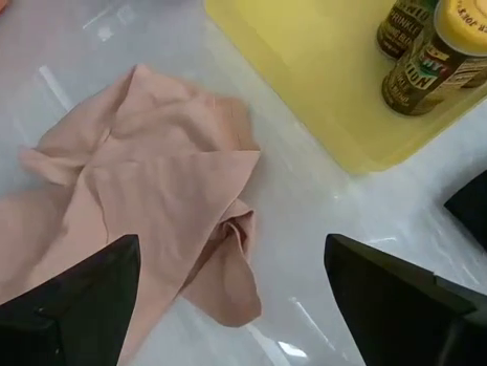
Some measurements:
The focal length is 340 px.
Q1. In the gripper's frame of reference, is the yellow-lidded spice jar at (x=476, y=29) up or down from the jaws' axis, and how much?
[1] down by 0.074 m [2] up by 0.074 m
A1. 2

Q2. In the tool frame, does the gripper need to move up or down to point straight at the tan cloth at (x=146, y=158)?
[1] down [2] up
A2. 1

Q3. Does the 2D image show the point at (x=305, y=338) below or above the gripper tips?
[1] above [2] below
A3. 2

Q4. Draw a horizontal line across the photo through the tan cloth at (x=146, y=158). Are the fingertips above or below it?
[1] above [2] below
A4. 2

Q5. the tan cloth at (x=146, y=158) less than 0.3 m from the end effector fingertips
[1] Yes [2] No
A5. 1

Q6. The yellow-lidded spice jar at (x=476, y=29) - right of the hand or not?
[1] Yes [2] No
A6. 1

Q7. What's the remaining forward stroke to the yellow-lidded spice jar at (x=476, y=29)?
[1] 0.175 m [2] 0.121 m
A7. 2

